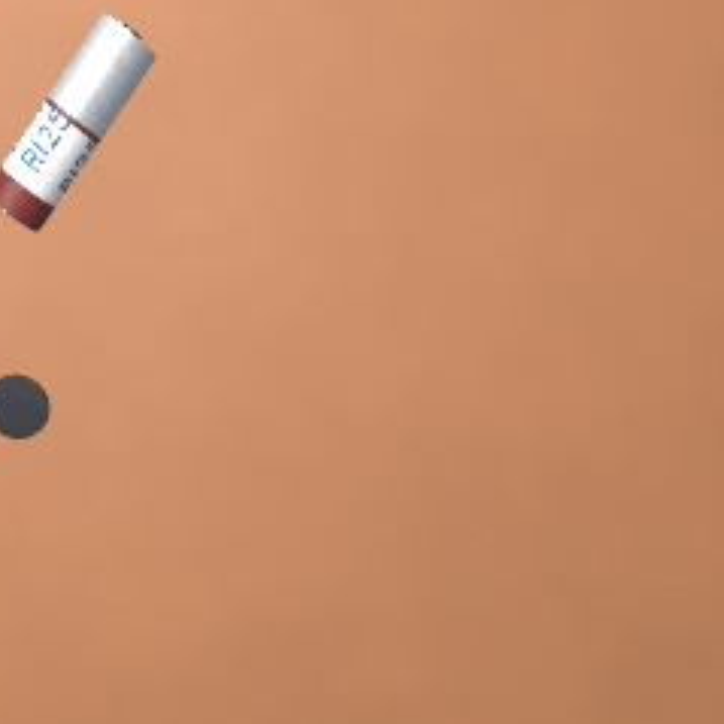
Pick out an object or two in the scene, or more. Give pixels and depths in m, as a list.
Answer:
- coin (16, 407): 0.361 m
- battery (71, 122): 0.335 m

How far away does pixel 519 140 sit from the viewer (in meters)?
0.37

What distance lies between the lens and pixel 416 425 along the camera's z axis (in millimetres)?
378

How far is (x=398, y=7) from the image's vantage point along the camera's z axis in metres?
0.36

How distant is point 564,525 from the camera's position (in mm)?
388
